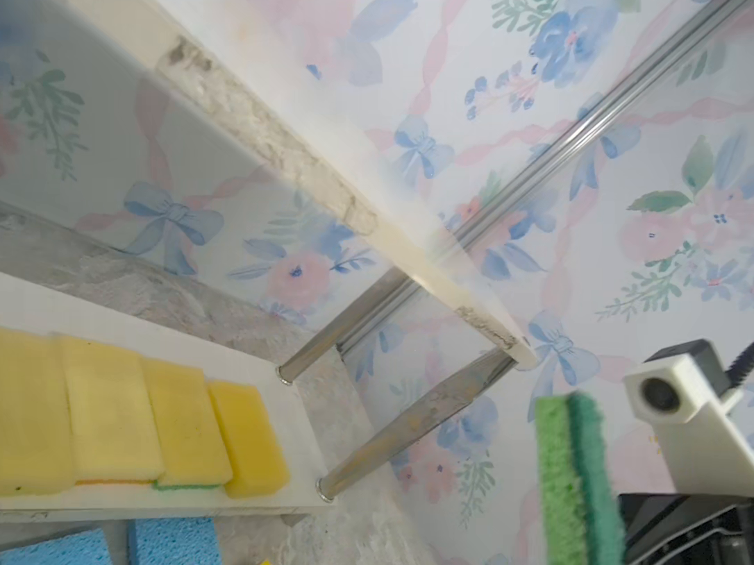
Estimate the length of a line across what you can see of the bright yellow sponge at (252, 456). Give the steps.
Real span ≈ 11.2 cm
Endpoints: (241, 385), (259, 495)
Span in pixels = sqrt((259 - 241)^2 + (495 - 385)^2) = 111 px
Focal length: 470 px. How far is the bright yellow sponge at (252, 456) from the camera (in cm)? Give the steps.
Depth = focal length * real span / span in pixels = 470 * 11.2 / 111 = 47.4 cm
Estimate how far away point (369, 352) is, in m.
1.076
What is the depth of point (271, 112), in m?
0.166
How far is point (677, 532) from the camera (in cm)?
23.1
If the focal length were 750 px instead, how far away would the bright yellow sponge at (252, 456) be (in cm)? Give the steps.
Depth = focal length * real span / span in pixels = 750 * 11.2 / 111 = 75.7 cm
